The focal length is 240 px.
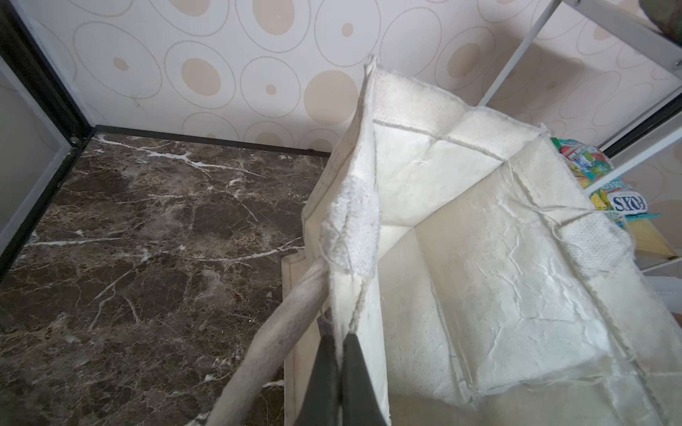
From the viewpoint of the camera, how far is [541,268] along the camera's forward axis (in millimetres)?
192

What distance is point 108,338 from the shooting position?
26.5 cm

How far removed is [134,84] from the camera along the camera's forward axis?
0.389 m

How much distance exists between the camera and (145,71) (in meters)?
0.377

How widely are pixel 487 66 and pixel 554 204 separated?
385 mm

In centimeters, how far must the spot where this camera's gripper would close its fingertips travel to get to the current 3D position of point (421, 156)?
14.7

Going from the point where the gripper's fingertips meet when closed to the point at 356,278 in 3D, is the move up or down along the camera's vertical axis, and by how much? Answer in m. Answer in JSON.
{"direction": "up", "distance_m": 0.028}

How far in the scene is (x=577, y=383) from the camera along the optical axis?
0.178 meters

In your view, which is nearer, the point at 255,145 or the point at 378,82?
the point at 378,82

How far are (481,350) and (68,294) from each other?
455 millimetres

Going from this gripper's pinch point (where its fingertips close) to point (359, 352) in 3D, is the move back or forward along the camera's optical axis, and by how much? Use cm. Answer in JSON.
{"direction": "back", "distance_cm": 1.8}

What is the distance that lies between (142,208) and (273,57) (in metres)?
0.297

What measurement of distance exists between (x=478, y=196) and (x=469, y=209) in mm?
15

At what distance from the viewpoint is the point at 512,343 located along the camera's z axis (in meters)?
0.208

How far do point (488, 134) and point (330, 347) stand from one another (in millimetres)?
181

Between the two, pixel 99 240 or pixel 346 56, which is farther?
pixel 346 56

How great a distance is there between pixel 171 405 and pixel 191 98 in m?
0.423

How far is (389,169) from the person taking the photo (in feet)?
0.640

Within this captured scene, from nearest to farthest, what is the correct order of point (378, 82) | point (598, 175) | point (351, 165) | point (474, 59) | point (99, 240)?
point (351, 165), point (378, 82), point (99, 240), point (598, 175), point (474, 59)

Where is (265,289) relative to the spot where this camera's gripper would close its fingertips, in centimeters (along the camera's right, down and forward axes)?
(-10.1, 4.8, 24.1)

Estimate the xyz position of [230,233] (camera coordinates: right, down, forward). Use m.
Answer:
(-0.165, 0.028, 0.365)

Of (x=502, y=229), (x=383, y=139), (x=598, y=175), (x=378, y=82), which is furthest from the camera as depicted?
(x=598, y=175)

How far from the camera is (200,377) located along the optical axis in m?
0.267

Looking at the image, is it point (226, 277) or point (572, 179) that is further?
point (226, 277)

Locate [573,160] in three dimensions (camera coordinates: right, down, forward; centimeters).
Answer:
(36.7, -7.8, 36.9)

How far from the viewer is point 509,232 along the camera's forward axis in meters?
0.206

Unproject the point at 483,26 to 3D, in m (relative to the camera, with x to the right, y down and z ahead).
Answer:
(0.241, -0.290, 0.392)
